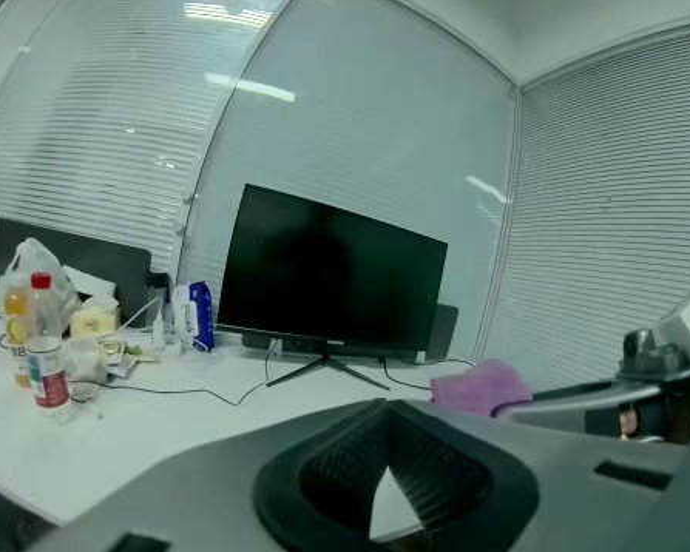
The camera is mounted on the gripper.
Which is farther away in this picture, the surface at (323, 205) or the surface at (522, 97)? the surface at (522, 97)
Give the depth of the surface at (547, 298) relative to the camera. ~75.4 cm
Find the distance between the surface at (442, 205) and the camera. ~90.0 cm
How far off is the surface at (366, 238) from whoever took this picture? ~63.5 cm
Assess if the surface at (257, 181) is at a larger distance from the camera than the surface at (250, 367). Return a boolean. true
